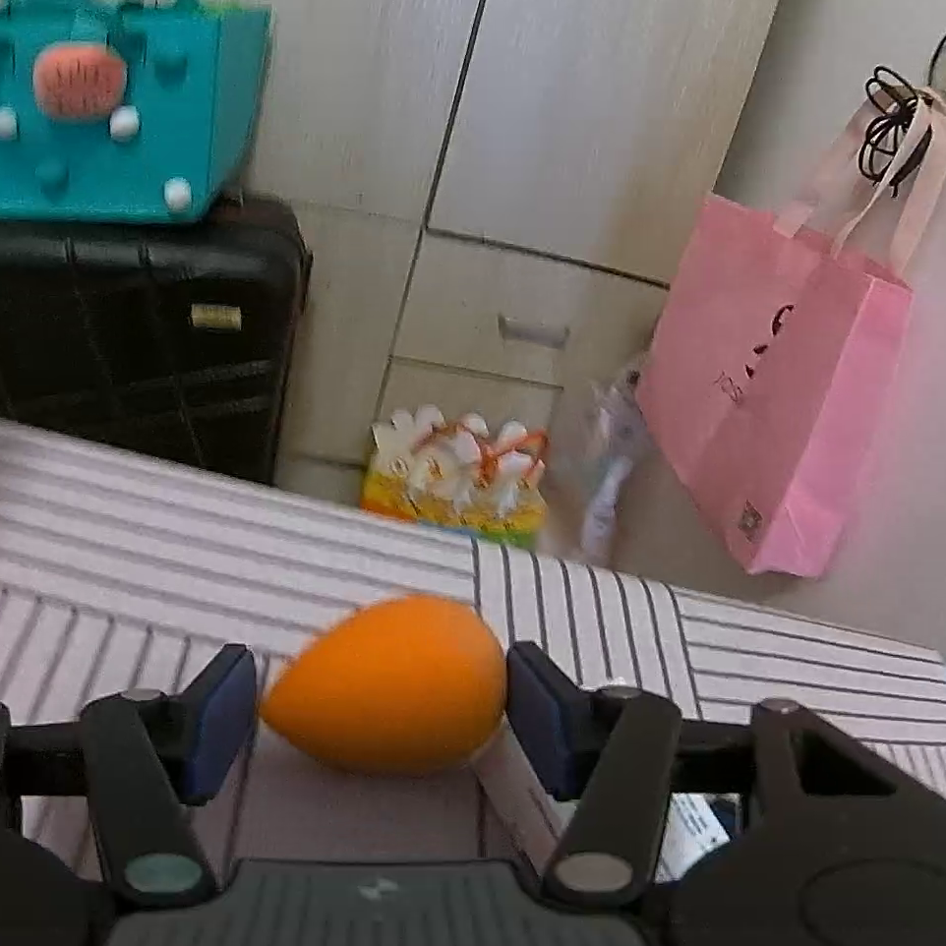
Order the orange soft toy located at (404, 687) and the teal bag located at (60, 101) by distance to the camera: which is closest?
The nearer one is the orange soft toy.
teleop here, will the orange soft toy located at (404, 687) fit between the pads at 21 mm open? Return a boolean.
False
